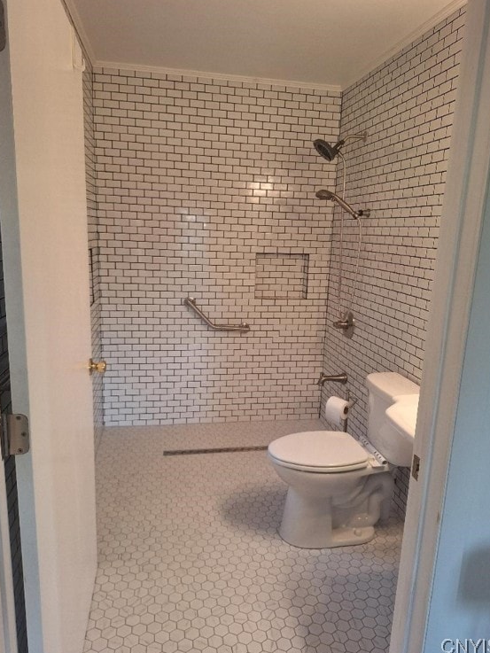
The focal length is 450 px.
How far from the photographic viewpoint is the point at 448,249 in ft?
2.92

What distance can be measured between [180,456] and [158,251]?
136cm

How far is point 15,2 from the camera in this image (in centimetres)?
85

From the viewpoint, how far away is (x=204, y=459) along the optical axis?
287 cm

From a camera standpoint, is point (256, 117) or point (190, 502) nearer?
point (190, 502)

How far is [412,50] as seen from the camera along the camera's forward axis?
219cm

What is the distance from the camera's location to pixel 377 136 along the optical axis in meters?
2.53

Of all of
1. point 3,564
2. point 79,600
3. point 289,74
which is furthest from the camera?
point 289,74

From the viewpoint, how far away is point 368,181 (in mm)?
2670

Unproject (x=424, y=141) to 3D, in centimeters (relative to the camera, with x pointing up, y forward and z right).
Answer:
(87, 211, 85)

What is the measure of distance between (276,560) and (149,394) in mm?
1579

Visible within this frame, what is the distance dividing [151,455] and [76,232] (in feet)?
6.00

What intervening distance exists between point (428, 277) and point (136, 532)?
1836 millimetres

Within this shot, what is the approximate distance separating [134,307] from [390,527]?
2.05 m

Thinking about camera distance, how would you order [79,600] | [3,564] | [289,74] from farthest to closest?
[289,74] → [79,600] → [3,564]

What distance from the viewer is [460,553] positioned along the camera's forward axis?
0.97 meters

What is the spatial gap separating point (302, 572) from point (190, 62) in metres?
2.81

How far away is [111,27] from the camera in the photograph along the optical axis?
2.26 m

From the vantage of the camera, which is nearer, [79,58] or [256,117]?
[79,58]

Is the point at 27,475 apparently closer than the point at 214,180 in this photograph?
Yes

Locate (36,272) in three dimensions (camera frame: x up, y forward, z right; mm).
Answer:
(118, 987, -456)

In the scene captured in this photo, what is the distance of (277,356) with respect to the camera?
335 centimetres

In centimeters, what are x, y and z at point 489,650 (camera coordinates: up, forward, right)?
(-75, 104, 57)
